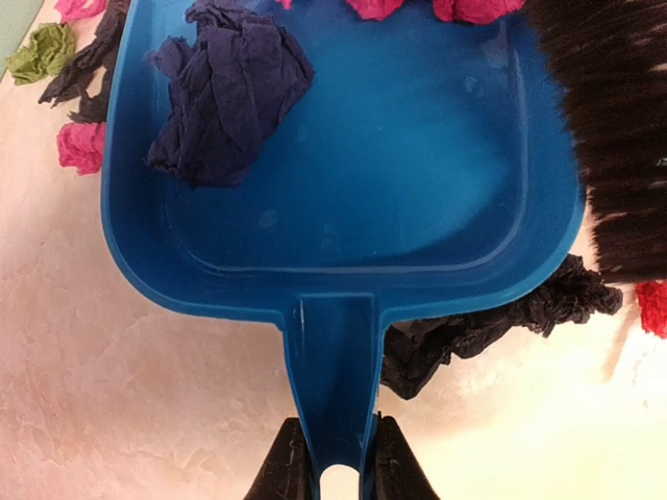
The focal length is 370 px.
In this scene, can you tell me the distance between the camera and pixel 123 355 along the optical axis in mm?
158

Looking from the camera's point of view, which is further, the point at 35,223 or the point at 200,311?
the point at 35,223

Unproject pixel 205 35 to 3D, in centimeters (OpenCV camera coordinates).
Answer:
(-3.0, -5.0, 7.2)

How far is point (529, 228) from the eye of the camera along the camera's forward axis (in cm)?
8.2

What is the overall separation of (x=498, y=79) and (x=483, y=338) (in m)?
0.084

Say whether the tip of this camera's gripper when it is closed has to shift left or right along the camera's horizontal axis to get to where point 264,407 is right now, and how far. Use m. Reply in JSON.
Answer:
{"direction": "left", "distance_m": 0.031}

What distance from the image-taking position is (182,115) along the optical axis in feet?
0.246

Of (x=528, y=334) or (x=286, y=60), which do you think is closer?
(x=286, y=60)

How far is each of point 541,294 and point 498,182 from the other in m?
0.050

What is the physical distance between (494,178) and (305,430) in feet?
0.254

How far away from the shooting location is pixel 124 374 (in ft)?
0.519

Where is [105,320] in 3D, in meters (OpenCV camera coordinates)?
(-0.116, 0.035, 0.160)

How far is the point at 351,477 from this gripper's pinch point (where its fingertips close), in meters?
0.066

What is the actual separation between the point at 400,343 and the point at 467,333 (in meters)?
0.025

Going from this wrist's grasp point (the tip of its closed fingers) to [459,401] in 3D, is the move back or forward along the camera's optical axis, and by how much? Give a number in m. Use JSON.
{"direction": "forward", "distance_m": 0.038}

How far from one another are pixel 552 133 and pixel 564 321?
0.074 metres

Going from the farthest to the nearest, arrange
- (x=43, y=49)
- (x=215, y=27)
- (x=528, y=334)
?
(x=43, y=49)
(x=528, y=334)
(x=215, y=27)

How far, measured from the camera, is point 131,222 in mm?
86

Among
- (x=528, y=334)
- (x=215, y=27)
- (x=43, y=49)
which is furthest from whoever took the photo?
(x=43, y=49)

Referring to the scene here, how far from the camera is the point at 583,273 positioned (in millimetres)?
114

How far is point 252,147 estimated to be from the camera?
0.273 feet

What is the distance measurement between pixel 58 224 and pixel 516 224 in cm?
21.7

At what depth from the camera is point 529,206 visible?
84mm

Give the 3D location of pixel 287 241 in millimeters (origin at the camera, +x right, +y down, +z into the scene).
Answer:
(-12, -3, 96)

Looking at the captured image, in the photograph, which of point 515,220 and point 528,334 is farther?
point 528,334

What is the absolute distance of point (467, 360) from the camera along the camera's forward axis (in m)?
0.132

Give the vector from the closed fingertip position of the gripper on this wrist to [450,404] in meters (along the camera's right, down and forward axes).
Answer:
(0.045, 0.010, 0.039)
